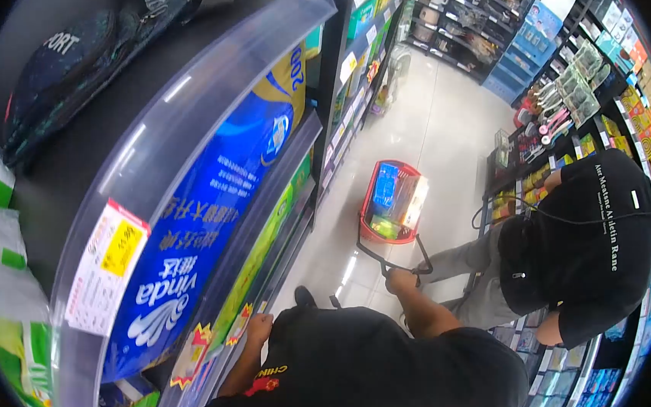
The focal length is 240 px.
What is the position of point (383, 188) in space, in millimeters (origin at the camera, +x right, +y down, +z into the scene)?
(301, -80, 1210)

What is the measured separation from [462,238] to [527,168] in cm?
75.3

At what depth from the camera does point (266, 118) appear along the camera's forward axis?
1.004ft

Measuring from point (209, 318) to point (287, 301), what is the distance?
3.466ft

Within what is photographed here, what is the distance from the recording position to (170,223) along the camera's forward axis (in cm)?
19.8

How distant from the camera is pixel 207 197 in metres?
0.247

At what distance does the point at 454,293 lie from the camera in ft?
4.883

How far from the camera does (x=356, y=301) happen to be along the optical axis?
56.49 inches

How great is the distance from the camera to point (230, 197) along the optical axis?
0.306 meters

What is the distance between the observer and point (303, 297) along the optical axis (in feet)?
4.301

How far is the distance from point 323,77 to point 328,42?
0.081m

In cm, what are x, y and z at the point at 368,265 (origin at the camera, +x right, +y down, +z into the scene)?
(30.8, 44.3, 164.1)

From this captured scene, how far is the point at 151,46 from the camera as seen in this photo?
14.9cm

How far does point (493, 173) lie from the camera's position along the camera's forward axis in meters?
1.648

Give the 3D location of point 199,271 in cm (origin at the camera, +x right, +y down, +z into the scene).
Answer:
(-17.8, 9.8, 29.1)
